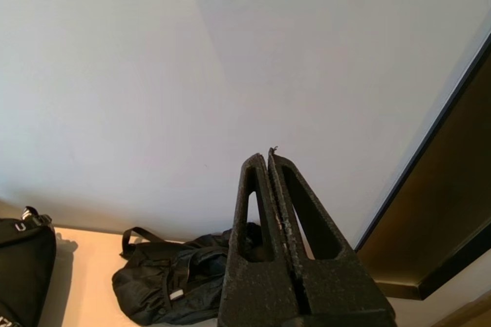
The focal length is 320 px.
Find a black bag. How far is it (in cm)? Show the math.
Position in the image: (166, 283)
Opposite edges: (169, 323), (171, 242)
Span in the image = √((171 − 169)² + (323 − 242)²) = 81 px
Real span ≈ 21.6 cm
Depth = focal length × real span ÷ span in the image = 320 × 21.6 ÷ 81 = 85.3 cm
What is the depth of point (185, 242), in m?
0.999
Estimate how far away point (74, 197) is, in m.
0.886
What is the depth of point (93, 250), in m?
0.958
